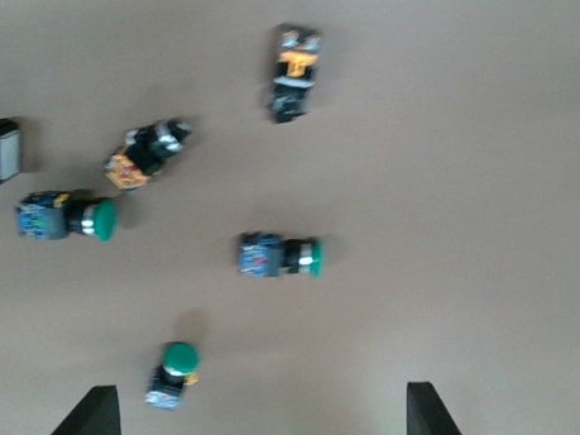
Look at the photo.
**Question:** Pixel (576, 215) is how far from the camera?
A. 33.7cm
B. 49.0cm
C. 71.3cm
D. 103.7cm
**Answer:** B. 49.0cm

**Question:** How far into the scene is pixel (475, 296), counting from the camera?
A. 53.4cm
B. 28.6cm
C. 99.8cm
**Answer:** A. 53.4cm

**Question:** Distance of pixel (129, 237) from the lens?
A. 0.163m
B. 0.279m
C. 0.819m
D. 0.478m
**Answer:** D. 0.478m

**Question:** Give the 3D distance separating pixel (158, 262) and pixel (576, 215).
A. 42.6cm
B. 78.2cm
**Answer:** A. 42.6cm

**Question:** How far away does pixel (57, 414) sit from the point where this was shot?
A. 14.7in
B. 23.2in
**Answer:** B. 23.2in

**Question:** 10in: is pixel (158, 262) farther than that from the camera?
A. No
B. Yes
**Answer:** B. Yes

